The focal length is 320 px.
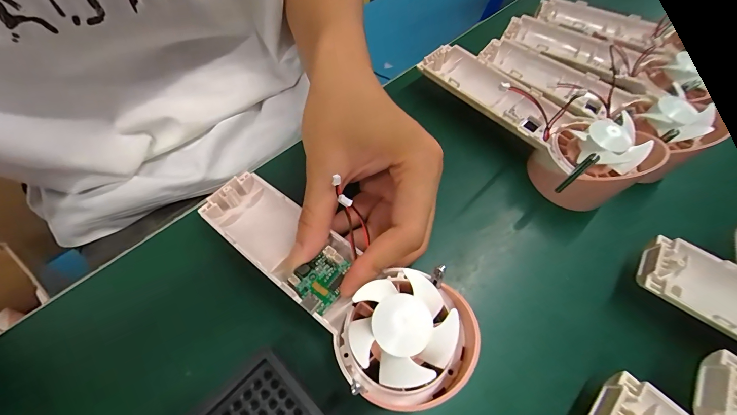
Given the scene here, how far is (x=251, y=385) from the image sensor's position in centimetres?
15.8

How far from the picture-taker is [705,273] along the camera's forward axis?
0.654 ft

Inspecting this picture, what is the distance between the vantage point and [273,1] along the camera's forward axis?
294 millimetres

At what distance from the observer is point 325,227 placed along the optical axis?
175 millimetres

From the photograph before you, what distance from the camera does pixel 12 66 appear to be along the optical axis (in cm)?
21.0

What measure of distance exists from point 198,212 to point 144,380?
9.5cm

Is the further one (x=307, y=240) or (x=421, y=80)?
(x=421, y=80)

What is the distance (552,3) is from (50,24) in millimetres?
388

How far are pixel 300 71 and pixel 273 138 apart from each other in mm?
89

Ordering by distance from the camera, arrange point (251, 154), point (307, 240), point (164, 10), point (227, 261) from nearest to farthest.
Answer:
1. point (307, 240)
2. point (227, 261)
3. point (164, 10)
4. point (251, 154)

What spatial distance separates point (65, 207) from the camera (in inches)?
11.41

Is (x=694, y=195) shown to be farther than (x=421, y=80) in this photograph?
No

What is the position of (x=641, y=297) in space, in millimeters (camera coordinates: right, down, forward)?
(181, 60, 212)

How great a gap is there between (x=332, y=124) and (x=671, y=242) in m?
0.220

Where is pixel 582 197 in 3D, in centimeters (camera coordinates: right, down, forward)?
(14.9, -0.7, 22.4)

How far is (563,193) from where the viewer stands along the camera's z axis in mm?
225

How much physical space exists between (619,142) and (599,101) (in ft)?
0.213

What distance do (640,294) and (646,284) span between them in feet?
0.104

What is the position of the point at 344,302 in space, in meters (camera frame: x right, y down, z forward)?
(-0.013, 0.051, 0.173)

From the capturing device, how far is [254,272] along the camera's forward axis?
0.626ft

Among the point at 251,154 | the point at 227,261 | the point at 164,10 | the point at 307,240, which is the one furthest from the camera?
the point at 251,154

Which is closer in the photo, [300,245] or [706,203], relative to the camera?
[300,245]

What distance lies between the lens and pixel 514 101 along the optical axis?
0.250m
